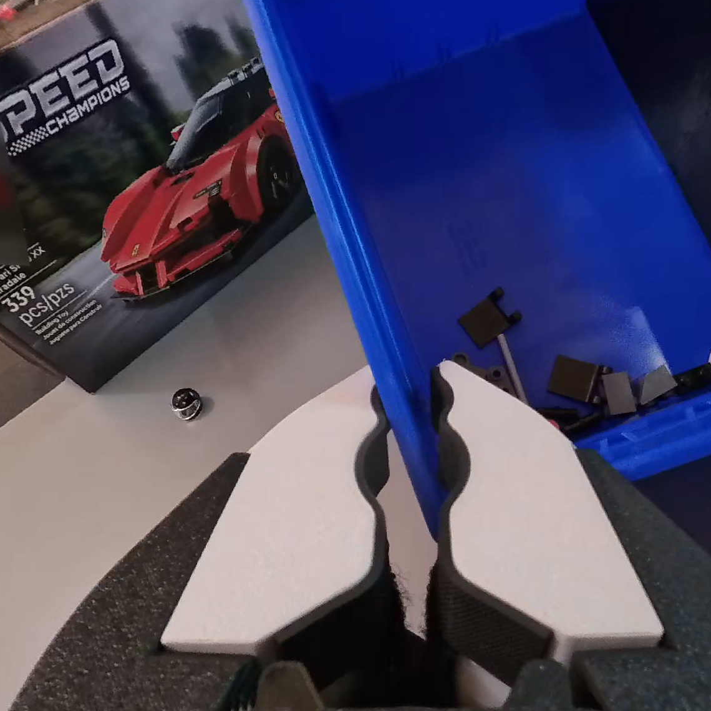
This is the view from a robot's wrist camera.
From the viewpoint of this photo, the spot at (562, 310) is 203 mm away.
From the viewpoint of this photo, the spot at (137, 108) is 255 mm away.
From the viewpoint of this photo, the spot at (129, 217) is 271 mm away.
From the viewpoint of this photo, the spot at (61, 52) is 229 mm away.
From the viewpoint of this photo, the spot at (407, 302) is 219 mm away.
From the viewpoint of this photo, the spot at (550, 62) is 236 mm away.
